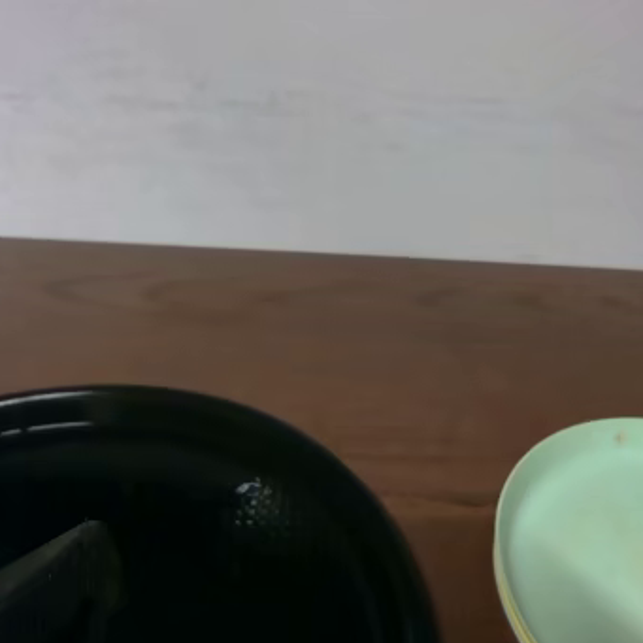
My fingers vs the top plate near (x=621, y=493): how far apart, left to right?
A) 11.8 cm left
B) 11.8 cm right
B

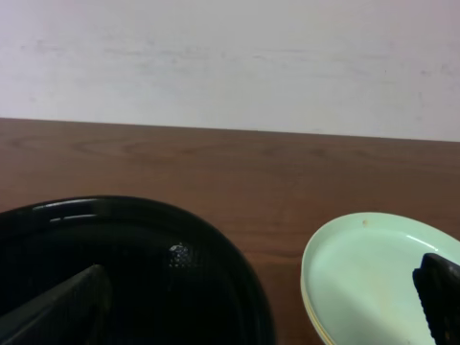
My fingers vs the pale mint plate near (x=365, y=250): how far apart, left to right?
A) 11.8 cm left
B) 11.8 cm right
B

